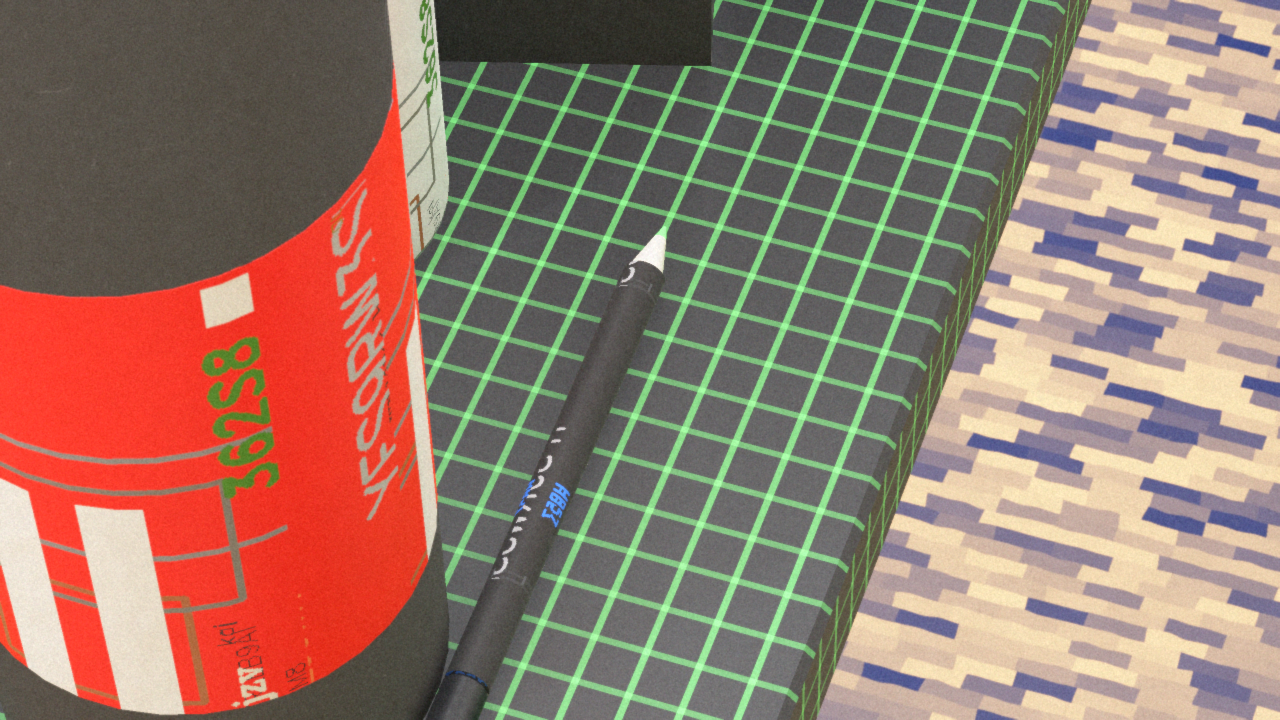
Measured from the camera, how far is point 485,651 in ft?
2.289

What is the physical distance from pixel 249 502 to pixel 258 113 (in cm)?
8.9

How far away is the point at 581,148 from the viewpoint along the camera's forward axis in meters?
0.790

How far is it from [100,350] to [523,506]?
0.162 metres

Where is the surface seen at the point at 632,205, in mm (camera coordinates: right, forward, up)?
(-2, 780, 33)

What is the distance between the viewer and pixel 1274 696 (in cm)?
182.0

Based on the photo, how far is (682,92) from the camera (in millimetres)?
800

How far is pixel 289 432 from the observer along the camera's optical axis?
602 millimetres

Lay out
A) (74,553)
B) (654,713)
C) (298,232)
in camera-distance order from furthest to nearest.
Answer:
(654,713) → (74,553) → (298,232)

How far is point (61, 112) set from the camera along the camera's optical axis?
53.1cm

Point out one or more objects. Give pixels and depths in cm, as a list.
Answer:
- pen (551, 489): 72.1 cm

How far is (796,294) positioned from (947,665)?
1091 mm

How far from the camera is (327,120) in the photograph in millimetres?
560

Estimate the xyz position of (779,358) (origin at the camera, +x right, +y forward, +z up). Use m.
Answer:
(0.029, 0.753, 0.000)

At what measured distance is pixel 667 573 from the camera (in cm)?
71.9

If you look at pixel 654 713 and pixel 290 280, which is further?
pixel 654 713

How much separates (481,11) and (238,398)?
0.223 meters

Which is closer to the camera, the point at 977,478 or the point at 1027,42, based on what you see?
the point at 1027,42
